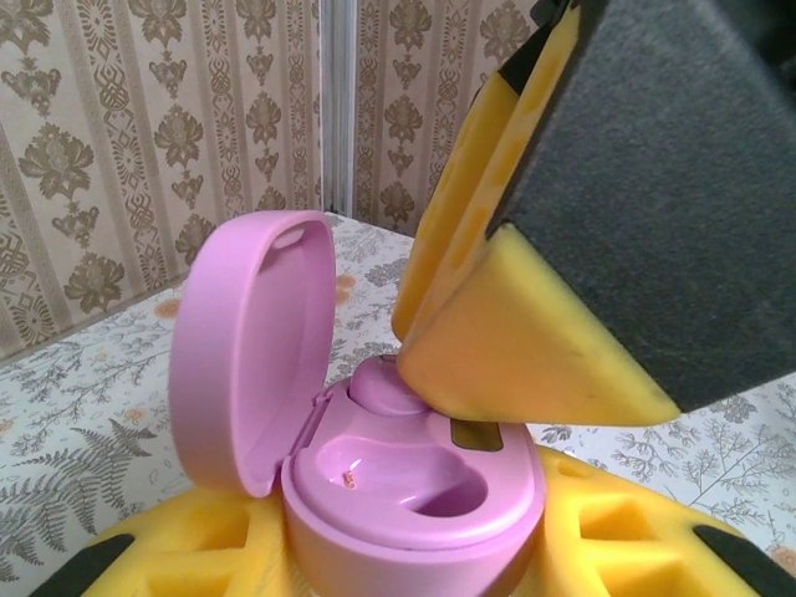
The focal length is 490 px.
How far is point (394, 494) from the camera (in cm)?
7.3
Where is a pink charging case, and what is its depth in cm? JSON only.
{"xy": [404, 509], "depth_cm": 6.0}
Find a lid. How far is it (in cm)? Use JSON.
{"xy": [277, 323], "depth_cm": 8.7}
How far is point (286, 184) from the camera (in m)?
0.771
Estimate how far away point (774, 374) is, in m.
0.060
